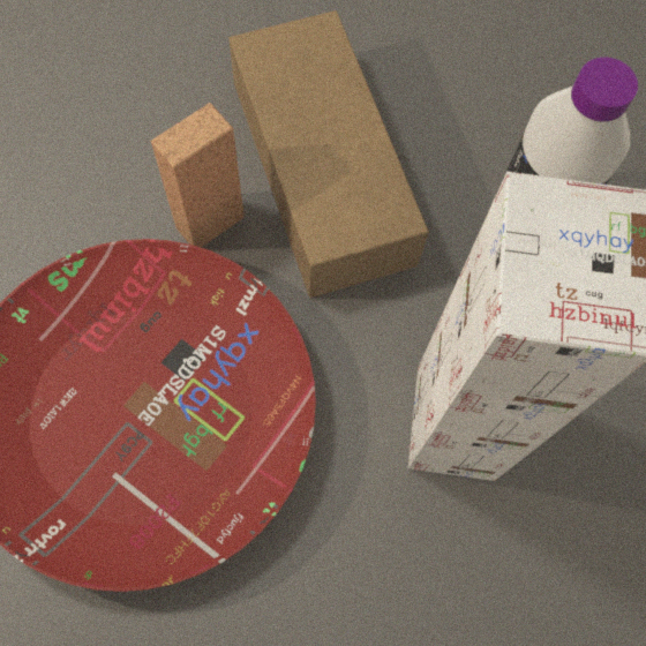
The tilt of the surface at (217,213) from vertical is 0 deg.
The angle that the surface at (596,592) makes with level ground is 0 deg.
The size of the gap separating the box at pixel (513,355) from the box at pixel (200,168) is 151 millimetres.
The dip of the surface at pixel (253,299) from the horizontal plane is 36 deg.
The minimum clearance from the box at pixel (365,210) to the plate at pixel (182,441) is 22 millimetres.
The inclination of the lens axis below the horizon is 69 deg.
